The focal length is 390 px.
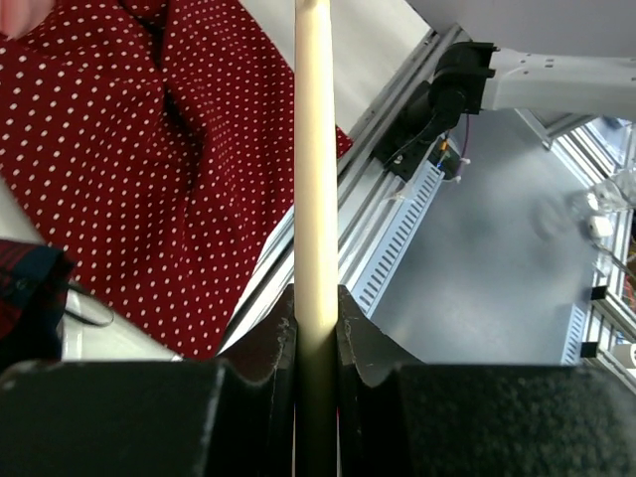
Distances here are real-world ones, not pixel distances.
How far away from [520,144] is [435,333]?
0.45 m

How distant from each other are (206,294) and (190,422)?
36.2 cm

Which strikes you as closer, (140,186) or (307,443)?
(307,443)

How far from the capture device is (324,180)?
4.32 inches

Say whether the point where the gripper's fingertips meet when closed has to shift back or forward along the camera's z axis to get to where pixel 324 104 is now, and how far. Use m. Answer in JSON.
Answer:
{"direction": "back", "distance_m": 0.033}

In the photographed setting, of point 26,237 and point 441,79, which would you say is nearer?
point 26,237

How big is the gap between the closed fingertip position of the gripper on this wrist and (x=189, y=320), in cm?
25.5

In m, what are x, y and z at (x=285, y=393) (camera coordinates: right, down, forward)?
(-0.007, 0.032, 0.079)

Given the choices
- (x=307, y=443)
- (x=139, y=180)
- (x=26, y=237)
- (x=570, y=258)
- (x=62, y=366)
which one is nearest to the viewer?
(x=62, y=366)

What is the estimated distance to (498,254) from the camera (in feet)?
2.03

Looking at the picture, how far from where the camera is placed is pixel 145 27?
41.4 centimetres

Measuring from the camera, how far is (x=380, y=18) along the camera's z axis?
65.1cm

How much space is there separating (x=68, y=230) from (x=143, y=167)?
9.1 cm

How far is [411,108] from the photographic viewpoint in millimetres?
570

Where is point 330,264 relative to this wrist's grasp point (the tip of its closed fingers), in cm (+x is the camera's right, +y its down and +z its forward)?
(0.5, -1.0, -4.3)

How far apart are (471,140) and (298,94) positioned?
0.63 m

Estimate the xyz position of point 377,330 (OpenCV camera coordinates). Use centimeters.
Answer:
(1.4, 2.3, 9.4)

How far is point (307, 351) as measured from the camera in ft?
0.33

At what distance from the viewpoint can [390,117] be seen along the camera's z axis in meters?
0.59

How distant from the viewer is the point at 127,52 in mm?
372

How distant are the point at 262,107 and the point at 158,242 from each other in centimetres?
21.7

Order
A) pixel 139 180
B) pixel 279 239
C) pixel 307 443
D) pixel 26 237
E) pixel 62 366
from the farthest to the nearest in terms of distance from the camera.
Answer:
pixel 279 239 → pixel 139 180 → pixel 26 237 → pixel 307 443 → pixel 62 366

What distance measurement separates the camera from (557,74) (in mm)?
441

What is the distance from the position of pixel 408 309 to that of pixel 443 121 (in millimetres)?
256

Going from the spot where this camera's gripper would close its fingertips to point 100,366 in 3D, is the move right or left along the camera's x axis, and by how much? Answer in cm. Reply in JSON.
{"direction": "left", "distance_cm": 1.8}

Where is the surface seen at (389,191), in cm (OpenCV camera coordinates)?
(9.9, -6.5, 54.8)

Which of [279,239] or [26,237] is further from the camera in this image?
[279,239]
